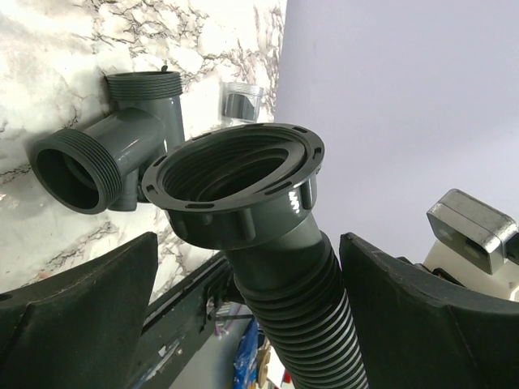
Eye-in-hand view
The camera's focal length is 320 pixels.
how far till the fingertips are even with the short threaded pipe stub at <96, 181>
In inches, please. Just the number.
2
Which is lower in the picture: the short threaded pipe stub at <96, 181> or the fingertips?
the fingertips
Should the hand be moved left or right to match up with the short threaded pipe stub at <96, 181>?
left
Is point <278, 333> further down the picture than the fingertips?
yes
